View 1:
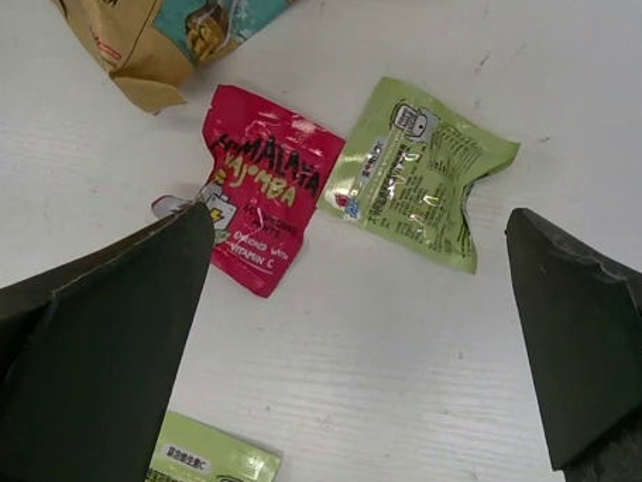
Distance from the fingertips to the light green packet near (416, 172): 17cm.
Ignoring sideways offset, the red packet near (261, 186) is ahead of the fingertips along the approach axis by 11cm.
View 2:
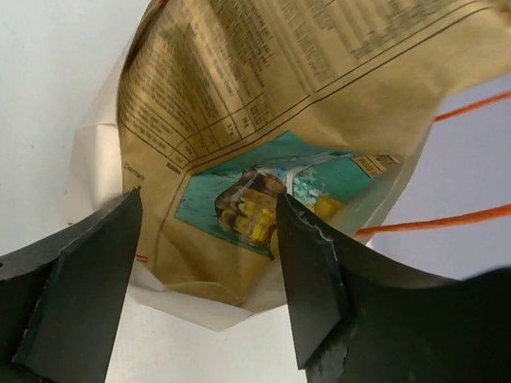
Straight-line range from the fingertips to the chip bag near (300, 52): 7cm.
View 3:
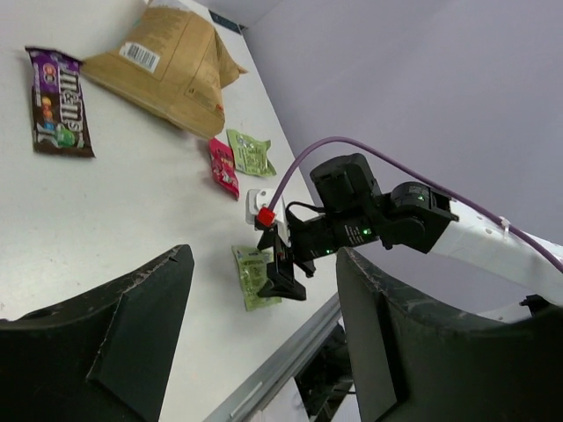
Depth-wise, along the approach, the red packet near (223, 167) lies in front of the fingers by 34cm.
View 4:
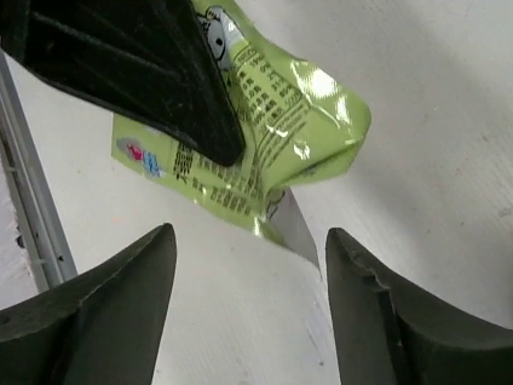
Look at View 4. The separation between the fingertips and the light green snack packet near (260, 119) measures 4cm.
